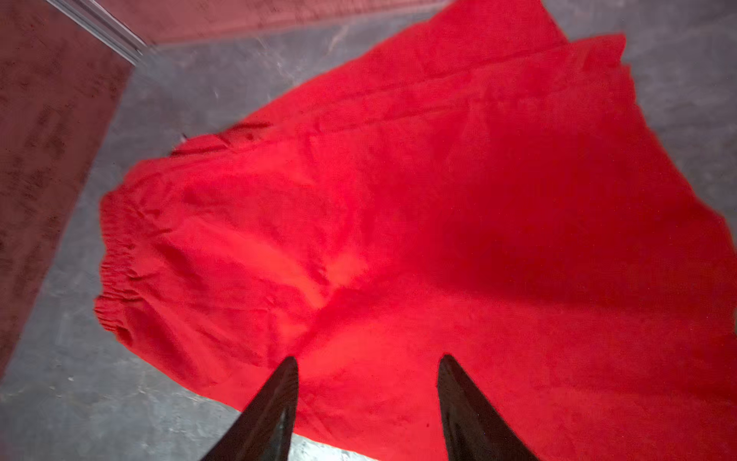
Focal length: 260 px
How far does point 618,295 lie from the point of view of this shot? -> ~17.3 cm
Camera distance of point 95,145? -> ~49.4 cm
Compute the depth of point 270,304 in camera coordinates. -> ~25.2 cm
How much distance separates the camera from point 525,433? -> ~16.9 cm
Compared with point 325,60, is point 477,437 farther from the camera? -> No
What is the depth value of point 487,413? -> ~6.8 cm
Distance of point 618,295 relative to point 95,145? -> ~78.1 cm
